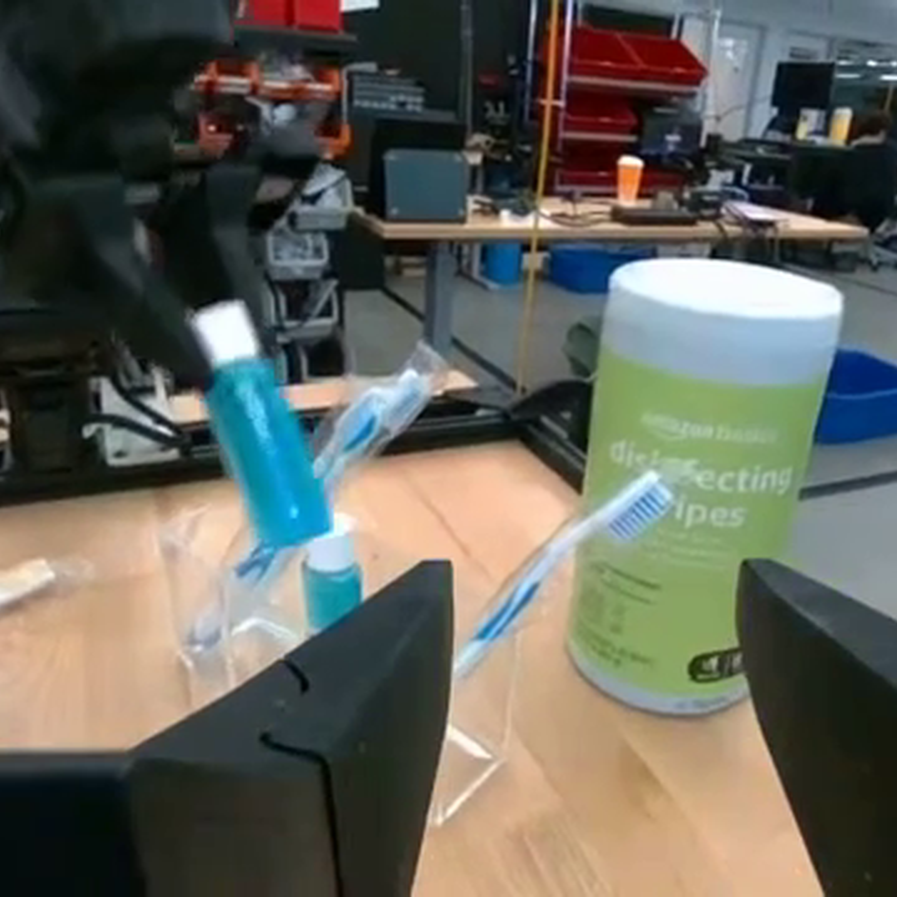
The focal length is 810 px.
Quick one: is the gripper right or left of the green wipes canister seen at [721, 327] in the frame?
left

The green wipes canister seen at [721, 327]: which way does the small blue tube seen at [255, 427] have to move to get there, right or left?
right

